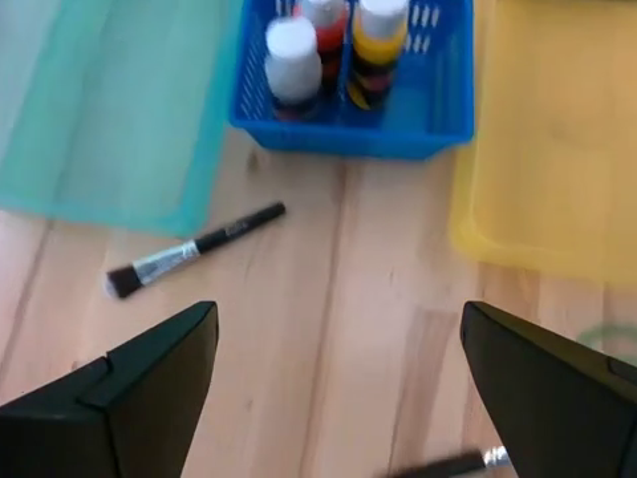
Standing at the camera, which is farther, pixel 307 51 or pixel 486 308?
pixel 307 51

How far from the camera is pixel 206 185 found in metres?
0.316

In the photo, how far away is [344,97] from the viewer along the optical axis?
331 mm

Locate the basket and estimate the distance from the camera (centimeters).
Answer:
(426, 117), 32.9 centimeters

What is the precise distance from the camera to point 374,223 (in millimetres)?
311

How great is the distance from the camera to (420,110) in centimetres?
33.1

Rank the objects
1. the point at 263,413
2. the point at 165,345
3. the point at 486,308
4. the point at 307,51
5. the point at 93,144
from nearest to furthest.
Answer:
1. the point at 165,345
2. the point at 486,308
3. the point at 307,51
4. the point at 263,413
5. the point at 93,144

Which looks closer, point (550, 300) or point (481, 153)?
point (550, 300)

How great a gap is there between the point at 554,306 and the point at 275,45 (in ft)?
0.811

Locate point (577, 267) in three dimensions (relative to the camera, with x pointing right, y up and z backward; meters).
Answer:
(0.181, -0.020, -0.305)

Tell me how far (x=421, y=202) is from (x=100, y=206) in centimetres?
23.6

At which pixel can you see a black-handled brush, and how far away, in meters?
(194,248), 0.296 meters

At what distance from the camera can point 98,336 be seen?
0.289 metres

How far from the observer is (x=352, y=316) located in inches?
11.61

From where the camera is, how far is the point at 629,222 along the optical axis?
0.314 m

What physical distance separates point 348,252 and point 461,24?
173 mm

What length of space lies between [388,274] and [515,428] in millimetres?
217

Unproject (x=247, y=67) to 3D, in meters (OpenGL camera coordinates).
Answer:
(-0.048, 0.116, -0.288)

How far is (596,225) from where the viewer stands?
31.3cm
